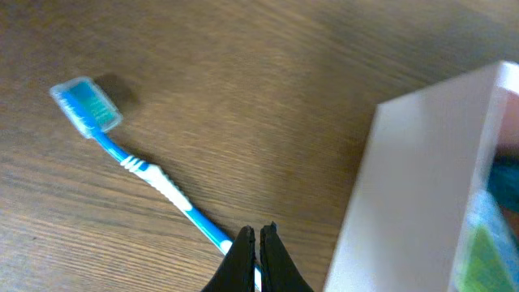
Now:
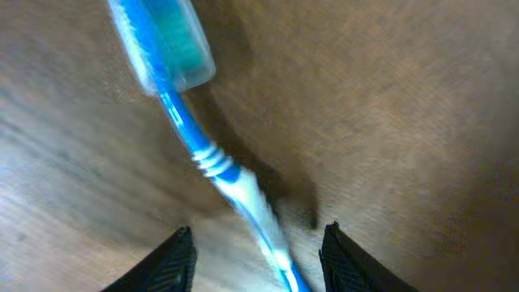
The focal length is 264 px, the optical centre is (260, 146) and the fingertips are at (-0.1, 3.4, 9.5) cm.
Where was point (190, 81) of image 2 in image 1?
[109, 126]
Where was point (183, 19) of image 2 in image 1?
[96, 97]
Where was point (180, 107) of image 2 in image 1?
[107, 141]
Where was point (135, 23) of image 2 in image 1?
[73, 105]
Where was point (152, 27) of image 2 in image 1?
[82, 105]
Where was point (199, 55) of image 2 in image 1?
[110, 112]
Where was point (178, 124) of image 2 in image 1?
[108, 150]
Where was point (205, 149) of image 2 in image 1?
[127, 158]
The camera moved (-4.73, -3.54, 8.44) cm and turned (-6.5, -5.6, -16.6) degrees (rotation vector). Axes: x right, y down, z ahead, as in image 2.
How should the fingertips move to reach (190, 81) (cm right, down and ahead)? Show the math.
Match in image 1: (109, 126)
Lens distortion: small
Corrected for the turn = (109, 126) rotated by (6.5, 5.6, 16.6) degrees = (154, 60)
Parallax in x = 154 − 190 = -36 px
Pixels from centre = 154 − 260 = -106 px
Depth = (focal length × move right − pixels from centre × move ahead) / parallax = (264 × (-4.73) − (-106) × 8.44) / (-36) = (-1248.72 − (-894.64)) / (-36) = -354.08 / (-36) = 9.8 cm
Right of the camera = (x − centre x) × depth / focal length = (190 − 260) × 9.8 / 264 = -2.6 cm
Down from the camera = (y − centre y) × depth / focal length = (81 − 146) × 9.8 / 264 = -2.4 cm
From the fingertips = (right, down, depth) − fingertips = (-2.6, -2.4, 9.8) − (-0.1, 3.4, 9.5) = (-2.5, -5.8, 0.3) cm
Between the fingers? no
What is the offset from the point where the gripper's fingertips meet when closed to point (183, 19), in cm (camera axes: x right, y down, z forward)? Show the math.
Match in image 1: (96, 97)
Lens distortion: small, but there's too little parallax to triangulate reliably
Estimated depth ≈ 8.4 cm
Right of the camera = (x − centre x) × depth / focal length = (183 − 260) × 8.4 / 264 = -2.5 cm
Down from the camera = (y − centre y) × depth / focal length = (19 − 146) × 8.4 / 264 = -4.0 cm
From the fingertips = (right, down, depth) − fingertips = (-2.5, -4.0, 8.4) − (-0.1, 3.4, 9.5) = (-2.4, -7.4, -1.1) cm
Between the fingers? no
